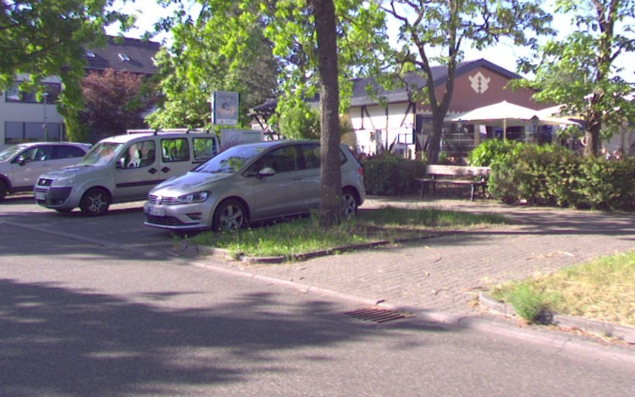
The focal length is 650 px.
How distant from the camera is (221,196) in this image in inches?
423

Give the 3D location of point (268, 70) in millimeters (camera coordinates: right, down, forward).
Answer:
(-3569, -9299, 48788)

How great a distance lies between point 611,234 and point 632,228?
0.85 m

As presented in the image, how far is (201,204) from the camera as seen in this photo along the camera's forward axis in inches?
418

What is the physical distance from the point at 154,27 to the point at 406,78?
11307 mm

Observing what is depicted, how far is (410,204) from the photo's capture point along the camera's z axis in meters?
15.4

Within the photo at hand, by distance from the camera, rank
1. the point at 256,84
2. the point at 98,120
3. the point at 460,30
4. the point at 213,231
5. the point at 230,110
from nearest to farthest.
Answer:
1. the point at 213,231
2. the point at 460,30
3. the point at 230,110
4. the point at 98,120
5. the point at 256,84

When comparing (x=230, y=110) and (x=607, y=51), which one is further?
(x=230, y=110)

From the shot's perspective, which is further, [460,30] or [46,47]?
[46,47]

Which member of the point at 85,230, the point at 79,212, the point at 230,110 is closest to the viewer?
the point at 85,230

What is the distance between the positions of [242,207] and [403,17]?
8.68 metres

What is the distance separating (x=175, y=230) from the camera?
10735mm

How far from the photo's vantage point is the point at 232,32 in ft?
45.2

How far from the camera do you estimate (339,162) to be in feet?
34.5

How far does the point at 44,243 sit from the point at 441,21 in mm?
11106

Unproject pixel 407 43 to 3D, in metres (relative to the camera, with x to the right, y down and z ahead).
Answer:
(2.46, -4.08, 17.28)

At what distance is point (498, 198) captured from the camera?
16.2m

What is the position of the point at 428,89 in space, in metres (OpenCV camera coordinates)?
(3.66, -3.47, 20.93)

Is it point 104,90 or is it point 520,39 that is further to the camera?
point 104,90

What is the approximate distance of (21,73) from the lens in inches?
877

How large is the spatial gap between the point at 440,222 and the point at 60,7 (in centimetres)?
1650

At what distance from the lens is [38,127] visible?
4759 cm

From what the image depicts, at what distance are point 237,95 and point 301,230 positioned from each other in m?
20.3
